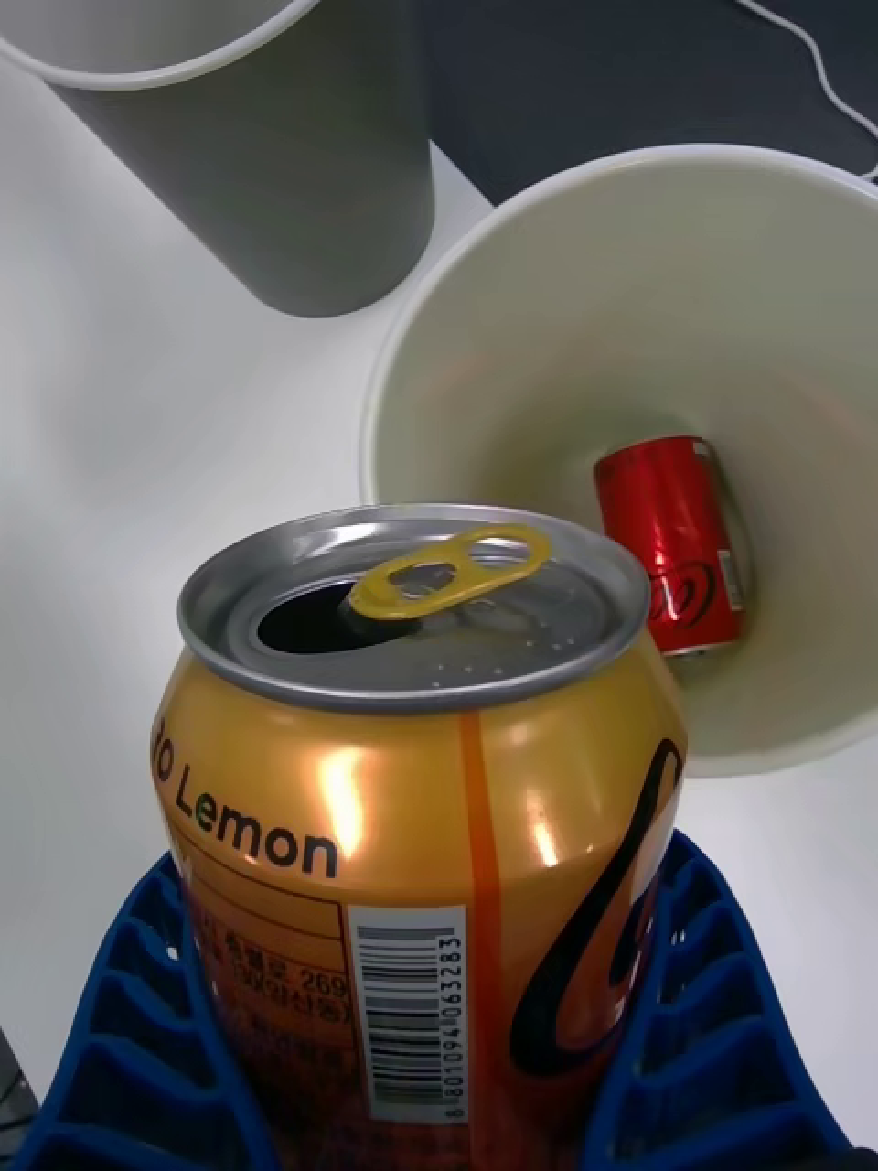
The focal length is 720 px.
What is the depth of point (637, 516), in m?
0.406
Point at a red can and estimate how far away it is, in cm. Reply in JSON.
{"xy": [674, 546], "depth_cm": 39.7}
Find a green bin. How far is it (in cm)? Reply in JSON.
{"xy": [549, 310], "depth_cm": 30.0}
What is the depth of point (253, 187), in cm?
36.2
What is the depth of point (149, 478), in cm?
52.8
